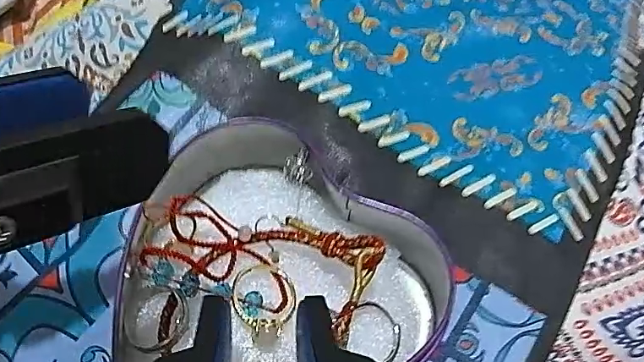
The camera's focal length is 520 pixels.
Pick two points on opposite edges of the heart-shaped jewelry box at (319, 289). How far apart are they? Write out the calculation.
Physical span: about 9.6 cm
Endpoints: (127, 239), (445, 323)
Span in pixels = sqrt((445 - 127)^2 + (323 - 239)^2) = 329 px
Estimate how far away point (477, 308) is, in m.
0.164
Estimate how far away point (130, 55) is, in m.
0.256
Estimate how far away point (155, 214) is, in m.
0.165
